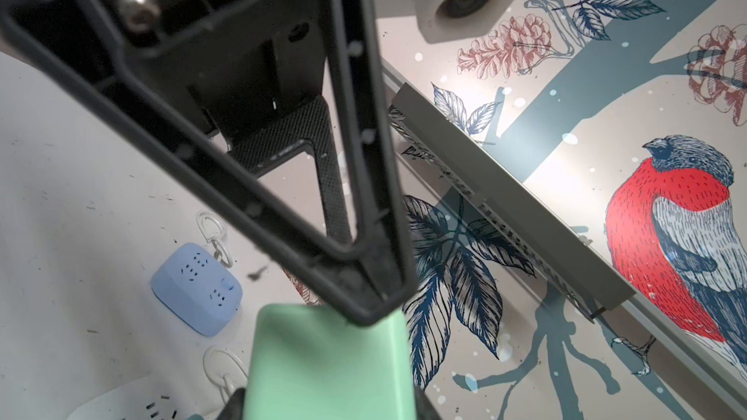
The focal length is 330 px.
[request] Assess: is the blue strip @ (197,288) narrow enough for a finger spread of 6.5 cm?
[A] Yes [B] No
[reply] B
[request] If the camera stays put, does the blue strip @ (197,288) need to go right or left to end up horizontally centred?
[A] right [B] left
[reply] A
